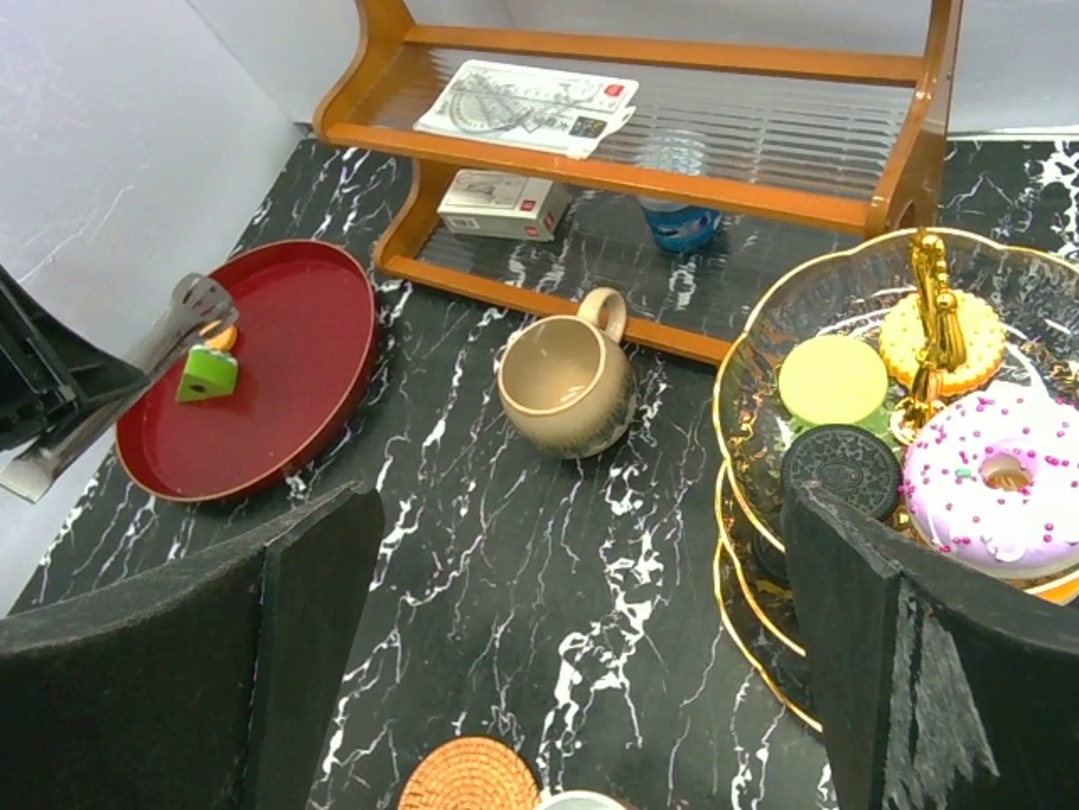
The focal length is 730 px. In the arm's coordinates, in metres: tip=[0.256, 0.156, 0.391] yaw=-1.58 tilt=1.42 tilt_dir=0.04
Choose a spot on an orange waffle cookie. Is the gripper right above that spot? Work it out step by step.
Orange waffle cookie: pixel (983, 329)
Spot straight below the gripper: (783, 730)
Gap right in the image ≈ 0.121 m
Gap up in the image ≈ 0.115 m
Image right, in the arm's axes = (cos(yaw), sin(yaw)) = (cos(-1.58), sin(-1.58)) = (-0.009, -1.000)
Image up, in the arm's axes = (-sin(yaw), cos(yaw)) = (1.000, -0.009)
Move = gap right × image right + gap up × image up = 0.121 × (-0.009, -1.000) + 0.115 × (1.000, -0.009) = (0.114, -0.122) m
Target = tip + move = (0.256, 0.156) + (0.114, -0.122) = (0.370, 0.034) m
Distance to move = √(0.114² + (-0.122)²) = 0.167 m
Lined up (within 0.02 m)? 0.167 ≥ 0.02, so no
